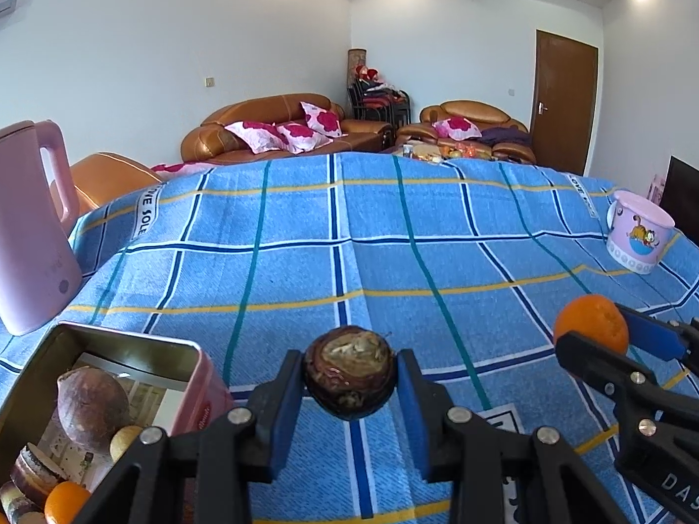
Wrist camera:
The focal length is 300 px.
Input: How about the dark brown wrinkled fruit at x=348, y=366, does it exceed 2.1 cm across?
A. Yes
B. No
Output: A.
Input: What's the camera depth reading for the dark brown wrinkled fruit at x=348, y=366?
A. 10.5 cm
B. 5.6 cm
Output: A.
Input: Estimate how far from the lens the blue plaid cloth is.
A. 6.5 cm
B. 3.2 cm
C. 13.3 cm
D. 27.3 cm
Output: D.
